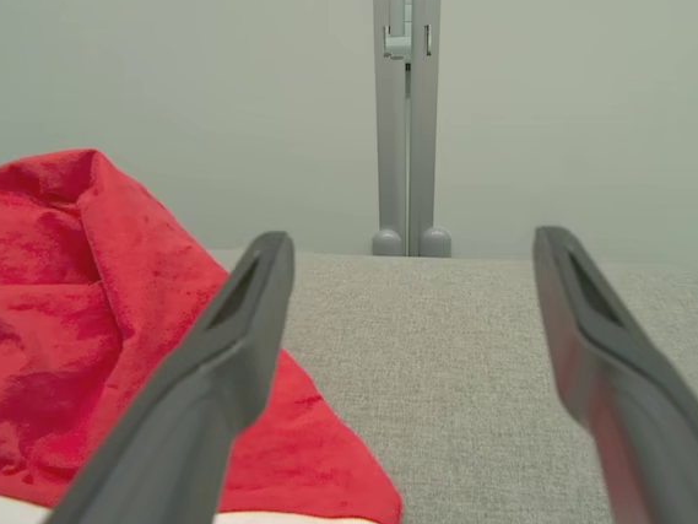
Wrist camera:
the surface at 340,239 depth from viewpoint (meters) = 0.824
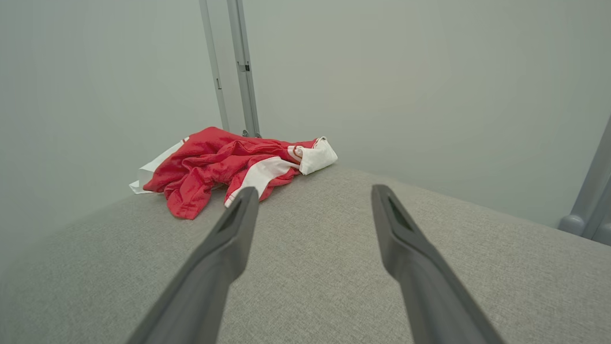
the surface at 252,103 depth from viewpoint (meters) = 1.068
